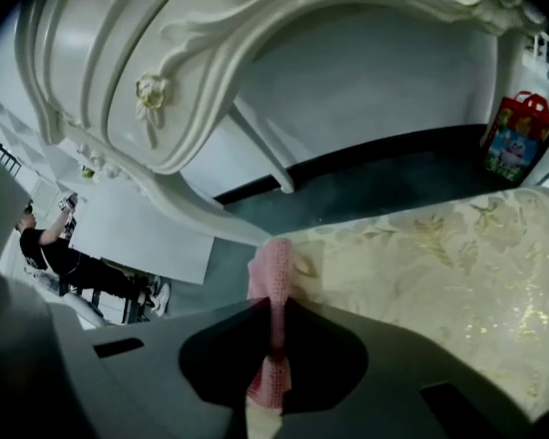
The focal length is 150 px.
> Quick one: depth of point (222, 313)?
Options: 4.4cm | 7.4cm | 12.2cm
7.4cm
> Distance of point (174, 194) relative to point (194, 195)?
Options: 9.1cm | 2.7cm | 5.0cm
5.0cm
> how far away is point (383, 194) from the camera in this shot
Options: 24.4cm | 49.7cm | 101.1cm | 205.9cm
49.7cm
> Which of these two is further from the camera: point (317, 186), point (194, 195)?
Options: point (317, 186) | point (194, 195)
point (317, 186)
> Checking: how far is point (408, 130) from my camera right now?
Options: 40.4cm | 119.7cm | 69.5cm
40.4cm
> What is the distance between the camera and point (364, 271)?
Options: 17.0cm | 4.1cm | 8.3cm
8.3cm
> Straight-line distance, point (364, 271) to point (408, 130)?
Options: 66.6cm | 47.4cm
66.6cm
